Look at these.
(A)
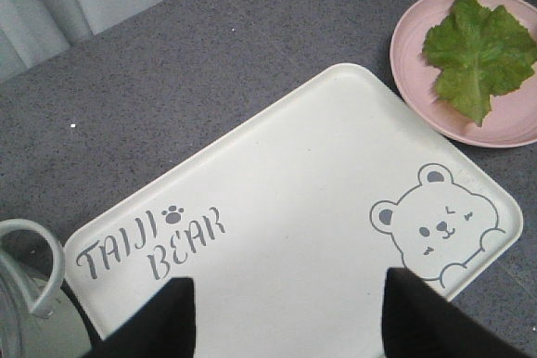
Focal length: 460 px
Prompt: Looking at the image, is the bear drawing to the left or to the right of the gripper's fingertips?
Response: Right

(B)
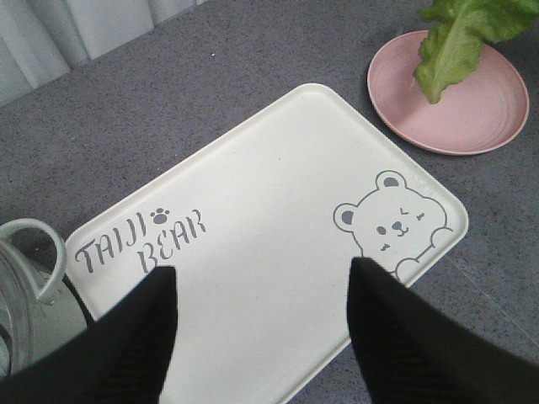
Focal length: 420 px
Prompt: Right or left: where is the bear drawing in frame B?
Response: Right

